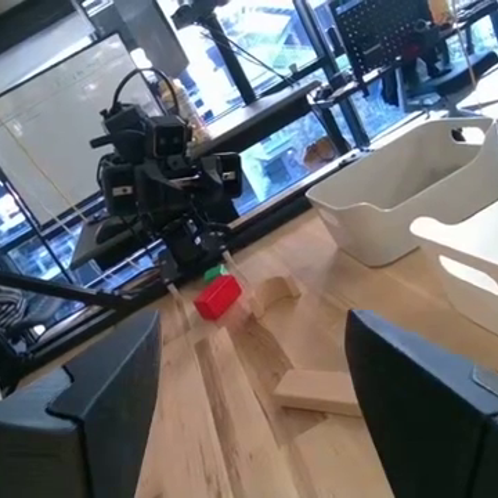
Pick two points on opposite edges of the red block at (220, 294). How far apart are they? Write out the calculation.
True size ≈ 6.7 cm
Endpoints: (201, 314), (236, 279)
Size in the image = √((236 - 201)² + (314 - 279)²) = 49 px
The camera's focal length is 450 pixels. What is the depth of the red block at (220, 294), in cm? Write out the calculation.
Distance from the camera = focal length × true size / size in the image = 450 × 6.7 / 49 = 61.5 cm
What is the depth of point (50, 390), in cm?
6.6
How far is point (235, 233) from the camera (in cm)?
81.4
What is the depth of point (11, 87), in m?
2.816
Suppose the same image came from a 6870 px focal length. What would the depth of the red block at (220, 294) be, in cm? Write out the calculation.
Distance from the camera = focal length × true size / size in the image = 6870 × 6.7 / 49 = 939.4 cm
